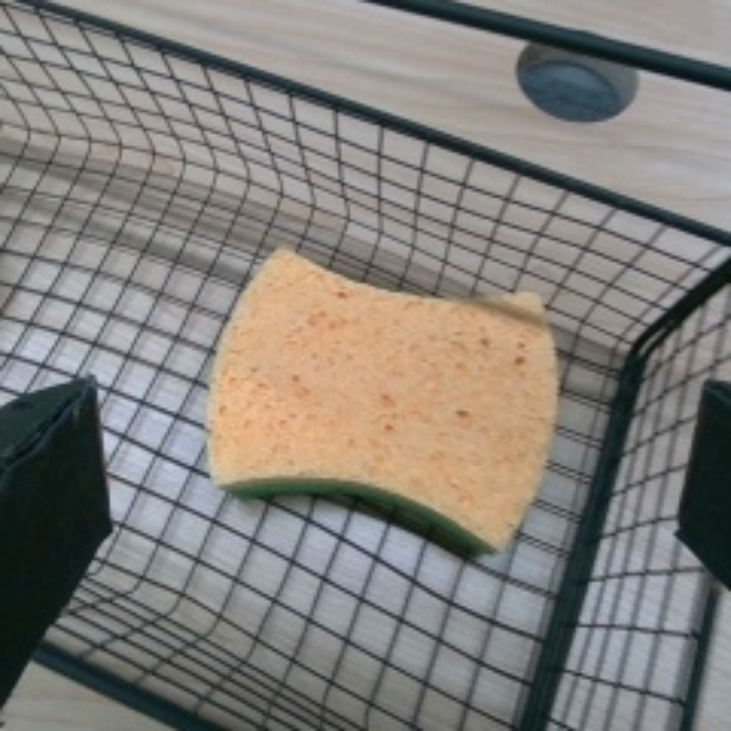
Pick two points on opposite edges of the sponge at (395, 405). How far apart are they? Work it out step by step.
True span ~ 10.0 cm
Endpoints: (211, 373), (553, 433)
Apparent span = sqrt((553 - 211)**2 + (433 - 373)**2) = 347 px
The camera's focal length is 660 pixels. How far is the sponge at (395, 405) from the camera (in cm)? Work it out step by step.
Distance = focal length * true span / apparent span = 660 * 10.0 / 347 = 19.0 cm
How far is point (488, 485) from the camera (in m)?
0.182
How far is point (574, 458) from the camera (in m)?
0.213
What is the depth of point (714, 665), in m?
0.192
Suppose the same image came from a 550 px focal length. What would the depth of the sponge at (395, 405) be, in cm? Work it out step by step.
Distance = focal length * true span / apparent span = 550 * 10.0 / 347 = 15.9 cm
